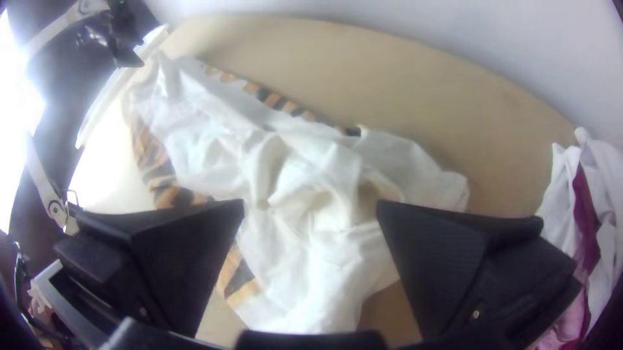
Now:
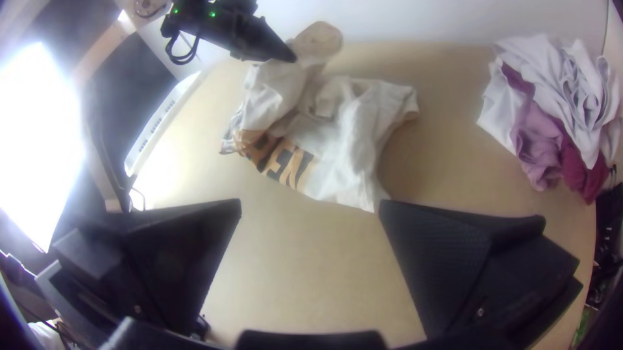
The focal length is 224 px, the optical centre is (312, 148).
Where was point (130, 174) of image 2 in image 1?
[77, 146]
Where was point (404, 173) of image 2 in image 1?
[373, 320]
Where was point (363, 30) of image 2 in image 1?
[384, 11]
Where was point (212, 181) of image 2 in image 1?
[132, 206]
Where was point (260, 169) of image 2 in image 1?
hidden
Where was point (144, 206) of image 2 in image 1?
[82, 196]
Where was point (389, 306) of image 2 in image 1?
out of view
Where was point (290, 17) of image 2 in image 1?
out of view
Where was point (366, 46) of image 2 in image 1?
[383, 41]
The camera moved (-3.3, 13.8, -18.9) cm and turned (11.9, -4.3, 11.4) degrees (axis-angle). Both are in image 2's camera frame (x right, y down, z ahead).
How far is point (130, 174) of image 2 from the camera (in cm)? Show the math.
In image 1: (77, 146)
Lens distortion: too large to triangulate
Depth ≈ 64.9 cm
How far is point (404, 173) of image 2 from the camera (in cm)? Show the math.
In image 1: (373, 320)
Lens distortion: too large to triangulate
Depth ≈ 30.4 cm
